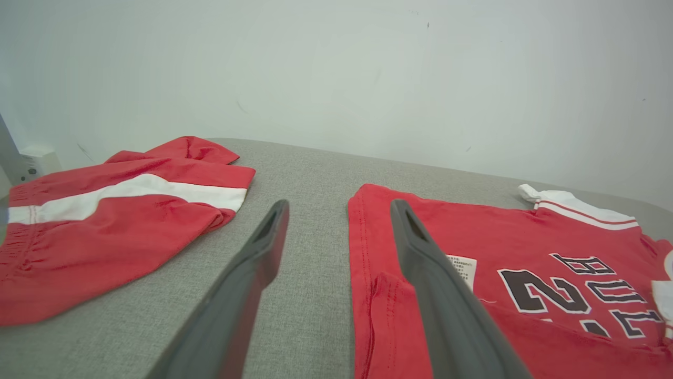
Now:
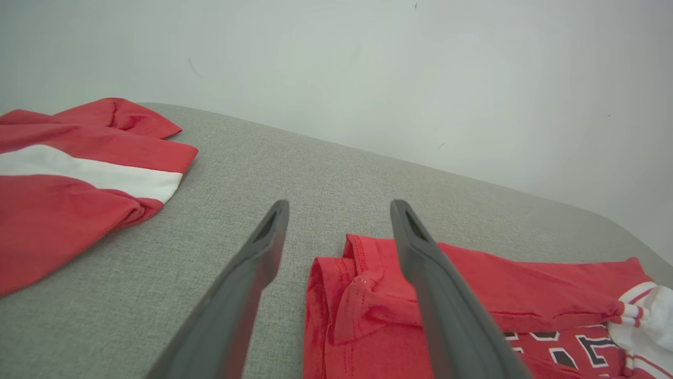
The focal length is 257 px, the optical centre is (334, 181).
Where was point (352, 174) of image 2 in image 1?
[383, 180]
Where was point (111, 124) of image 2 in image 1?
[188, 156]
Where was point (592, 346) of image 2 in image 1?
[627, 319]
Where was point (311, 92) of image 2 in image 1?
[341, 113]
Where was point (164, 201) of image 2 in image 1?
[235, 210]
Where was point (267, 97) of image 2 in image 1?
[303, 122]
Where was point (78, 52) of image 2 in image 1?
[147, 103]
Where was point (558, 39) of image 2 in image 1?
[577, 31]
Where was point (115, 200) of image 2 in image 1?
[203, 210]
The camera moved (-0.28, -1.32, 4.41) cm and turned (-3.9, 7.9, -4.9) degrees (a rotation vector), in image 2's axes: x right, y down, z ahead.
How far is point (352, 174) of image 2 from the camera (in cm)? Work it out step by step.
In image 1: (383, 180)
Lens distortion: small
Corrected for the turn = (383, 180) rotated by (3.9, -7.9, 4.9) degrees = (348, 165)
Parallax in y = 165 - 174 = -9 px, too small to triangulate
Depth ≈ 32.4 cm
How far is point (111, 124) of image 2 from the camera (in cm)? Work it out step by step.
In image 1: (188, 156)
Lens distortion: too large to triangulate
Depth ≈ 25.9 cm
